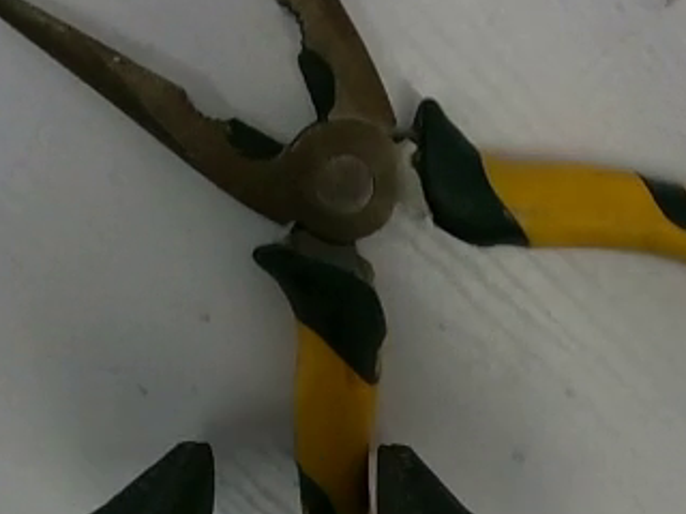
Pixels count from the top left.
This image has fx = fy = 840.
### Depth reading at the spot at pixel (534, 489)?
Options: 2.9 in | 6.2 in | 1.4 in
6.2 in

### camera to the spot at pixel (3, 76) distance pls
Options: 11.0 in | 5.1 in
5.1 in

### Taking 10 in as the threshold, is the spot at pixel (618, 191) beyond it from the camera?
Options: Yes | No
No

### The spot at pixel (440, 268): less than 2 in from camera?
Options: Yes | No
No

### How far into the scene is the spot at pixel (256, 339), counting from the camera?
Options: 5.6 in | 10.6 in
5.6 in

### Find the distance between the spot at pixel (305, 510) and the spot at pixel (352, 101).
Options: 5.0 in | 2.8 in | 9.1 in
2.8 in

